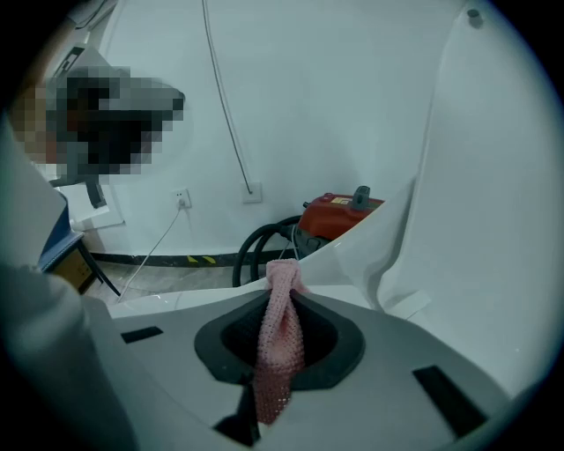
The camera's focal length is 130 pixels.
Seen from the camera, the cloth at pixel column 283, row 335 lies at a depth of 7.8 centimeters.
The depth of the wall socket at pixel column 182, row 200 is 55.0 centimeters.
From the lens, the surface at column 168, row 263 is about 67.8 centimeters away.
